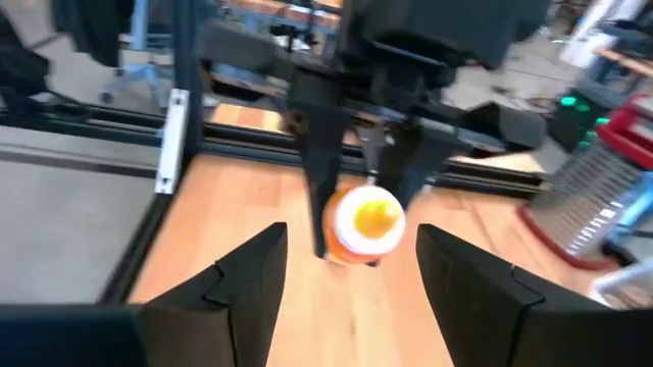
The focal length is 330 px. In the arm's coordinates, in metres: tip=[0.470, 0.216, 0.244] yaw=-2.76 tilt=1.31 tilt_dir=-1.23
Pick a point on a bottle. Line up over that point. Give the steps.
Bottle: at (362, 220)
Spot straight below the gripper: below the image
Gap right in the image ≈ 0.006 m
Gap up in the image ≈ 0.019 m
Image right, in the arm's axes = (cos(yaw), sin(yaw)) = (cos(-2.76), sin(-2.76)) = (-0.928, -0.372)
Image up, in the arm's axes = (-sin(yaw), cos(yaw)) = (0.372, -0.928)
Move = gap right × image right + gap up × image up = 0.006 × (-0.928, -0.372) + 0.019 × (0.372, -0.928) = (0.001, -0.020) m
Target = tip + move = (0.470, 0.216) + (0.001, -0.020) = (0.471, 0.196) m
Distance to move = √(0.001² + (-0.020)²) = 0.02002 m
Lined up already (within 0.02 m)? 0.02002 ≥ 0.02, so no
